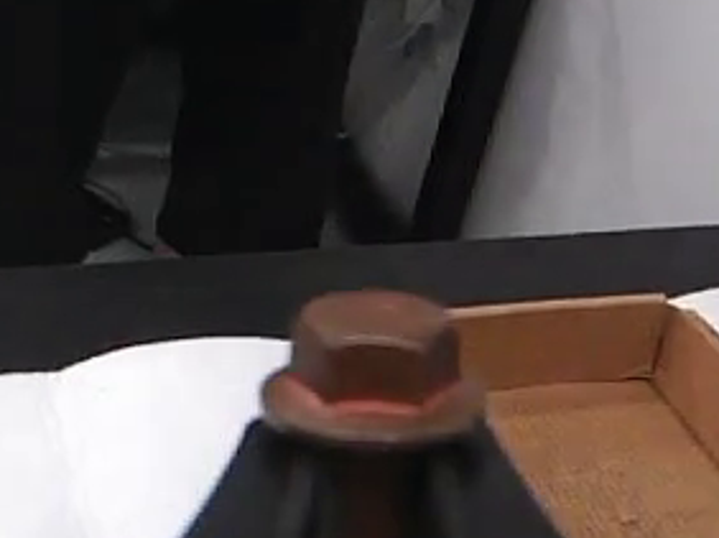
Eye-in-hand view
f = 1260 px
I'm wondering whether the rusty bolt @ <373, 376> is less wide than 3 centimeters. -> Yes.
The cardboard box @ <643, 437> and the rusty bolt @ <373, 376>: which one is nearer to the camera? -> The rusty bolt.
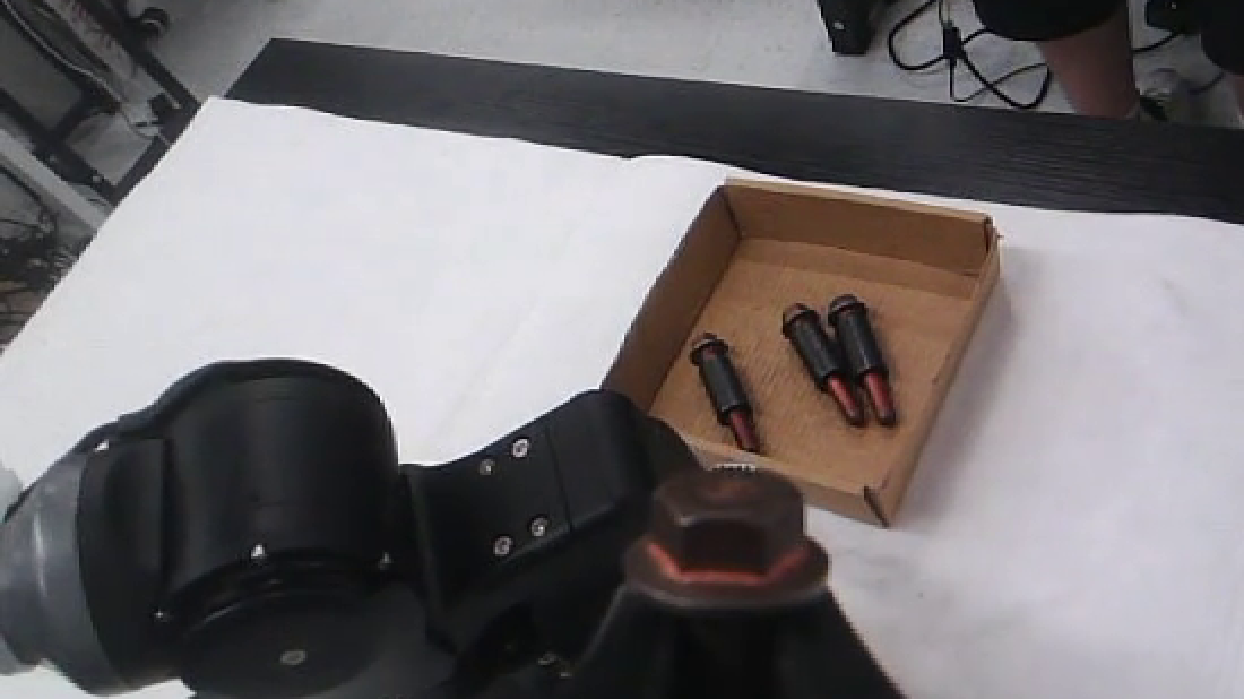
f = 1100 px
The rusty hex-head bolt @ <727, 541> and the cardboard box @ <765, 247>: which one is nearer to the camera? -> The rusty hex-head bolt.
